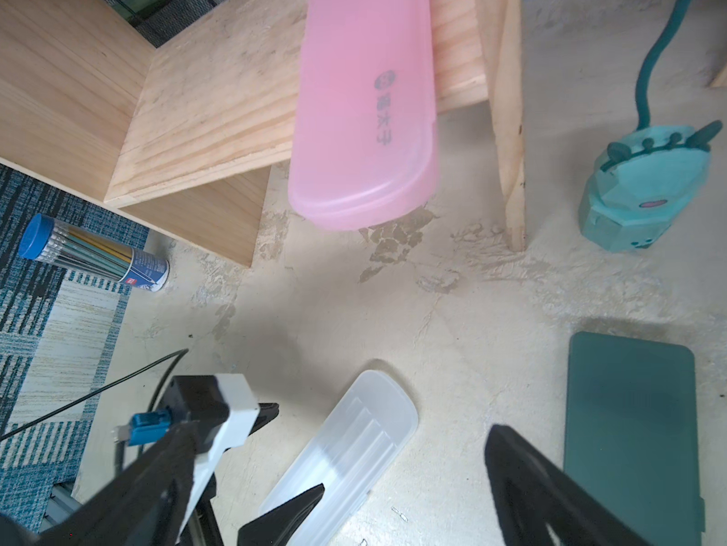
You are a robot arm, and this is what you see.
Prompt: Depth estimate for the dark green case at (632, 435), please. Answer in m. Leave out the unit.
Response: 0.24

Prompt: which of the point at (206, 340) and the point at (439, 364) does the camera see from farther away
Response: point at (206, 340)

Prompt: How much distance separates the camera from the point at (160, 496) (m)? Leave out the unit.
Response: 0.08

